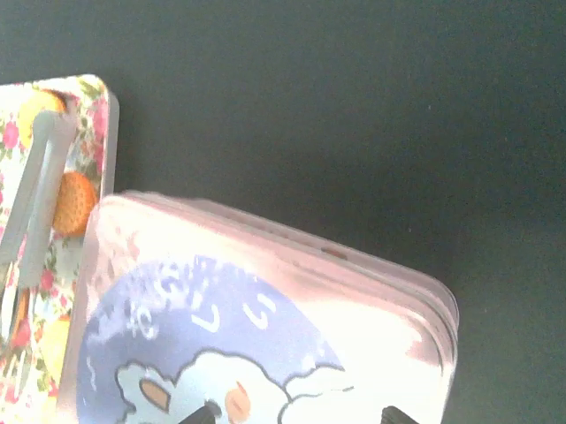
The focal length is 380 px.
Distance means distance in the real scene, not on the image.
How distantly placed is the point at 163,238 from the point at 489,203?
155 millimetres

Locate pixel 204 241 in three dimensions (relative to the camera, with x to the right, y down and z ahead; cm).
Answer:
(-3.4, 1.3, 16.7)

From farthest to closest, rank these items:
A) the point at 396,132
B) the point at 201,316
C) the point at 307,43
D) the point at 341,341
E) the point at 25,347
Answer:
the point at 25,347 > the point at 307,43 > the point at 396,132 > the point at 201,316 > the point at 341,341

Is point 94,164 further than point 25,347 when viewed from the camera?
No

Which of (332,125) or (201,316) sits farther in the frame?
(332,125)

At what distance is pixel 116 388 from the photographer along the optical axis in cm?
19.3

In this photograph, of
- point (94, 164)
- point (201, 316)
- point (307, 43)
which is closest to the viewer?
point (201, 316)

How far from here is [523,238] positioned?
0.174m

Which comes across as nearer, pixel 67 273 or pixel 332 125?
pixel 332 125

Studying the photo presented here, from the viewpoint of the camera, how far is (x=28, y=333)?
31.4 cm

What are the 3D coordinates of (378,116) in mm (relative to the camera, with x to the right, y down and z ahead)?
(52, -52, 205)

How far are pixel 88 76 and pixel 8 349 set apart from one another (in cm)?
23.7

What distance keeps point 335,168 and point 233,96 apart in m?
0.085

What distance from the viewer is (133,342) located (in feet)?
0.616

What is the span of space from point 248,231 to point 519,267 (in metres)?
0.126

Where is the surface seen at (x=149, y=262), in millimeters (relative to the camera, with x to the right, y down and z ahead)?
(-63, 24, 181)

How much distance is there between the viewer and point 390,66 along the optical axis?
8.00 inches

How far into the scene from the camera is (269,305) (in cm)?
15.4

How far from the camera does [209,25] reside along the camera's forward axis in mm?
256

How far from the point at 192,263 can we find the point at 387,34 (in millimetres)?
157

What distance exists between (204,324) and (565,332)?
0.526 ft

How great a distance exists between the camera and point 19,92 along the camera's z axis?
0.324 m

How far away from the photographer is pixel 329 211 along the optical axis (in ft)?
0.704
